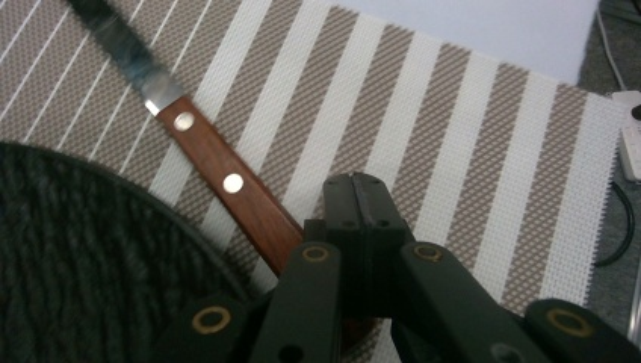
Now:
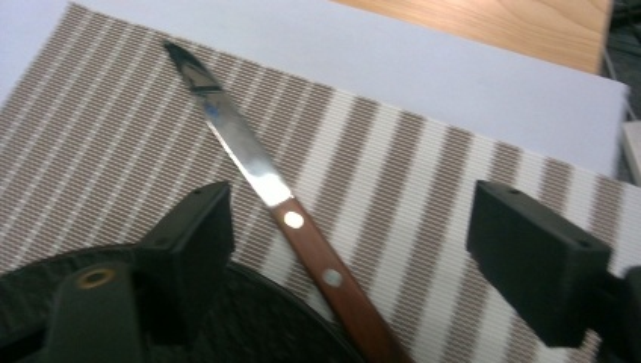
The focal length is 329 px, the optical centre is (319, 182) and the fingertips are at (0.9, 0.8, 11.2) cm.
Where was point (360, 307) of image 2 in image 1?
[265, 211]
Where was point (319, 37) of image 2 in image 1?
out of view
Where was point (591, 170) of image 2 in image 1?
[553, 78]
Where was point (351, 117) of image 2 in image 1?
[271, 10]
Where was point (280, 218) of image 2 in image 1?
[169, 122]
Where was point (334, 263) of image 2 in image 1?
[236, 167]
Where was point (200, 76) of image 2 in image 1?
out of view
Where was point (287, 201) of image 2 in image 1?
[177, 102]
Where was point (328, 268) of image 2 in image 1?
[228, 173]
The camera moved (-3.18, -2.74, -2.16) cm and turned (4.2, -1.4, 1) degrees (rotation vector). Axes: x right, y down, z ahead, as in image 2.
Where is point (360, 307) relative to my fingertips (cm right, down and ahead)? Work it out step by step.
Match in image 1: (265, 211)
Lens distortion: small
Without the rotation = (265, 211) rotated by (-4.2, 1.4, -1) degrees = (273, 236)
Shift in x = 273 - 360 = -87 px
Pixels from centre = 273 - 319 = -46 px
Depth = (focal length * move right - pixels from centre * move ahead) / shift = (329 * (-3.18) - (-46) * (-2.16)) / (-87) = (-1046.22 - 99.36) / (-87) = -1145.58 / (-87) = 13.2 cm
Right of the camera = (x - centre x) * depth / focal length = (360 - 319) * 13.2 / 329 = 1.6 cm
Down from the camera = (y - centre y) * depth / focal length = (307 - 182) * 13.2 / 329 = 5.0 cm
From the fingertips = (right, down, depth) - fingertips = (1.6, 5.0, 13.2) - (0.9, 0.8, 11.2) = (0.7, 4.2, 2.0) cm
Is that point where the fingertips would close? no
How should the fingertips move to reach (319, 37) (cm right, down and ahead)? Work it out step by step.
Match in image 1: out of view, so can't triangulate
Depth by eye ~ 16.8 cm
Right of the camera = (x - centre x) * depth / focal length = (319 - 319) * 16.8 / 329 = 0.0 cm
Down from the camera = (y - centre y) * depth / focal length = (37 - 182) * 16.8 / 329 = -7.4 cm
From the fingertips = (right, down, depth) - fingertips = (0.0, -7.4, 16.8) - (0.9, 0.8, 11.2) = (-0.9, -8.2, 5.6) cm
Is that point where the fingertips would close? no
